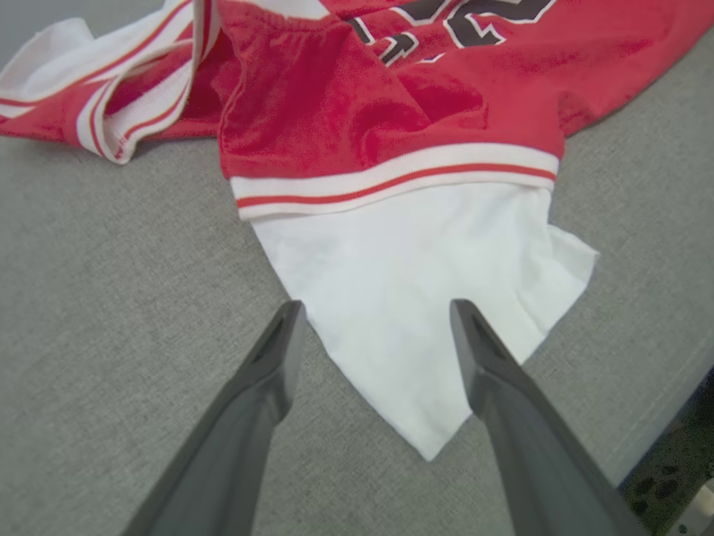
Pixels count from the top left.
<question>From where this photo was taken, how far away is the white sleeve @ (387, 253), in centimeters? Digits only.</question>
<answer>16.3</answer>
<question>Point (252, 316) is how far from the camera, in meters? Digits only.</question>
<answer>0.162</answer>
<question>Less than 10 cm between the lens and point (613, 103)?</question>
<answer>No</answer>
